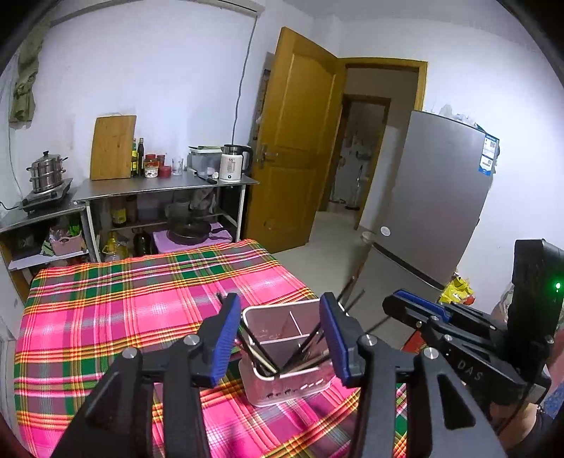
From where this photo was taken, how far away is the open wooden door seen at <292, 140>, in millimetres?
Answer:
Estimated at 1556 mm.
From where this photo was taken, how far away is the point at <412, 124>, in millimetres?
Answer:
Estimated at 804 mm.
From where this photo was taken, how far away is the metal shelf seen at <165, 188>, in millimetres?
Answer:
Estimated at 1058 mm.
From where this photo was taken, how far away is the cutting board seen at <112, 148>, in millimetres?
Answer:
Estimated at 1012 mm.
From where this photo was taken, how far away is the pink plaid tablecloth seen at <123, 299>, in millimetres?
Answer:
Estimated at 378 mm.
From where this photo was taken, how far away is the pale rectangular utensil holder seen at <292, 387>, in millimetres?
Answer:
Estimated at 260 mm.
